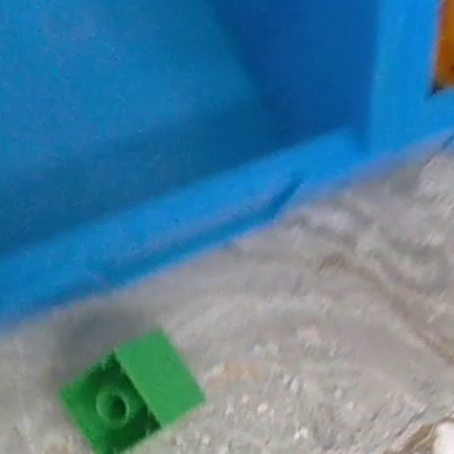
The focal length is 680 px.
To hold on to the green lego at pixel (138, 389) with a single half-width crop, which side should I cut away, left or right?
Right
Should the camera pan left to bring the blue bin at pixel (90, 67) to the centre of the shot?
Yes
